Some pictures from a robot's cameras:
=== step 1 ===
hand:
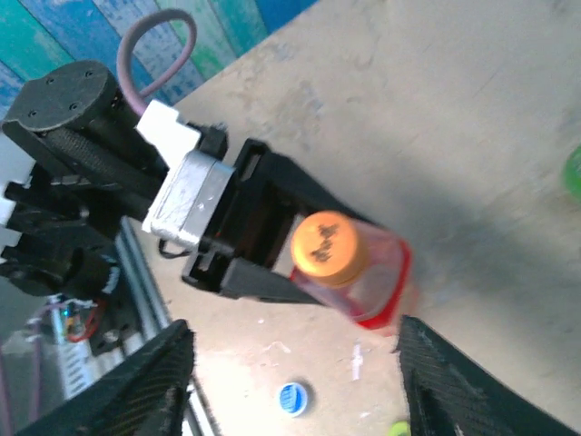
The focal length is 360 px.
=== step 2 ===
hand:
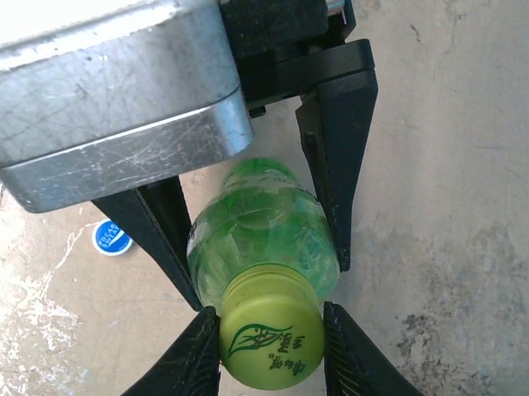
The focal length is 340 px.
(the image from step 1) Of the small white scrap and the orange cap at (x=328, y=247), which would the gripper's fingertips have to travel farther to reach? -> small white scrap
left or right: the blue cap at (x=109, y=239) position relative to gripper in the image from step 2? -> left
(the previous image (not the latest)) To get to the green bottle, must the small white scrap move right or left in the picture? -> right
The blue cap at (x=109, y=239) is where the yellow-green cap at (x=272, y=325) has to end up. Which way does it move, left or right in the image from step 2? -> left
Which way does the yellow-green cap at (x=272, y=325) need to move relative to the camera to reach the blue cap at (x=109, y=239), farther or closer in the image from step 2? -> farther
